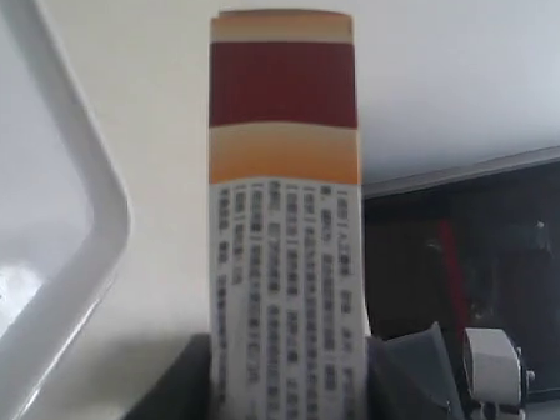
How much extra distance from the camera does the point at [454, 29] have compared with the point at [331, 109]? 59.3 cm.
How much extra distance from the camera does the point at [535, 199] have compared with the point at [134, 55]? 141.5 cm.
How much extra distance from the camera does the point at [525, 285] have compared with the point at [354, 214]? 174.6 cm.
